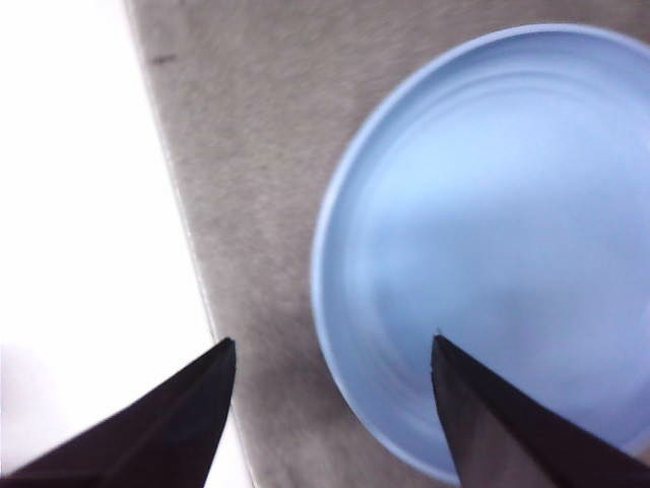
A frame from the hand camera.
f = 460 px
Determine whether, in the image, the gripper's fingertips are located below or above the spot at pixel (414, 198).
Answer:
Below.
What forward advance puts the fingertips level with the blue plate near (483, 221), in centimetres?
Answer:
Around 8.2 centimeters.
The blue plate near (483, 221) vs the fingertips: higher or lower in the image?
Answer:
Higher.
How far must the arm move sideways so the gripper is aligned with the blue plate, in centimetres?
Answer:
6.4 centimeters to the right.
